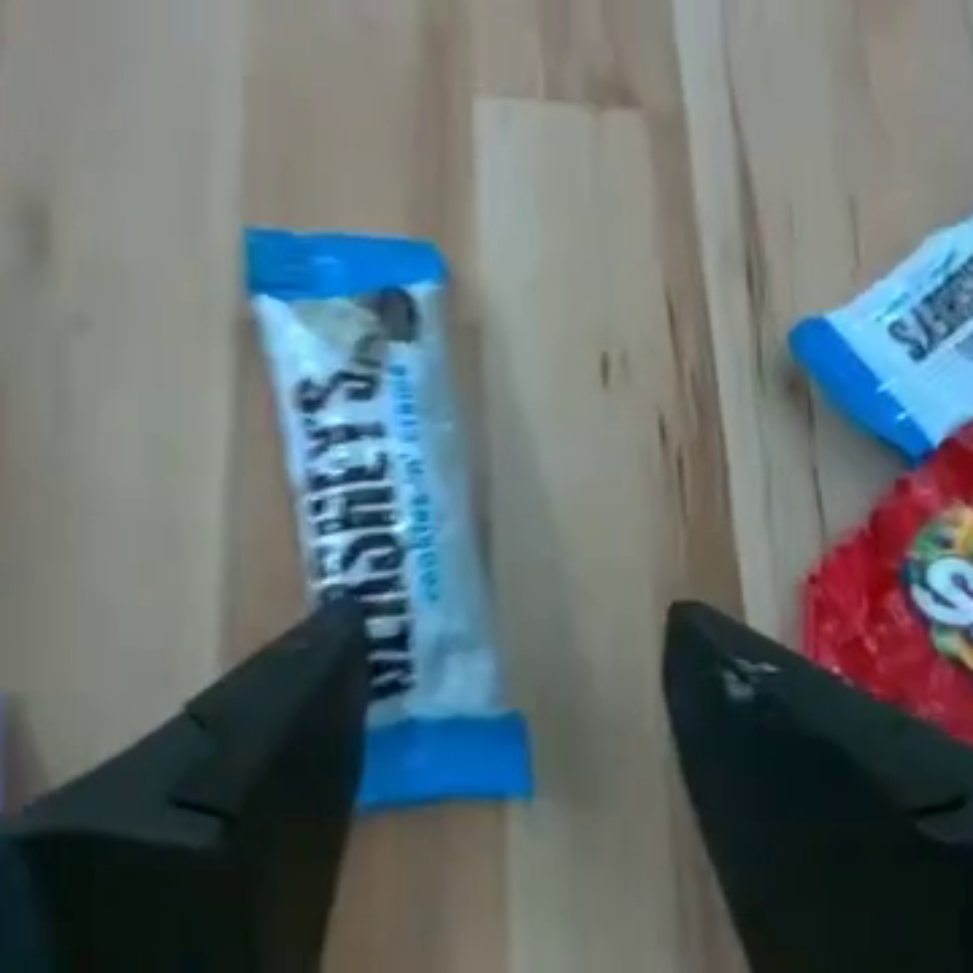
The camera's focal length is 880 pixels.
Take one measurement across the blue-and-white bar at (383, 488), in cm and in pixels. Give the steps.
Actual span ≈ 9.3 cm
Opposite edges: (339, 233), (438, 798)
Span in pixels = √((438 - 339)² + (798 - 233)²) = 574 px
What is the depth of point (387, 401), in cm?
13.4
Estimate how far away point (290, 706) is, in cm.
7.4
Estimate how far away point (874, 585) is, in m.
0.150
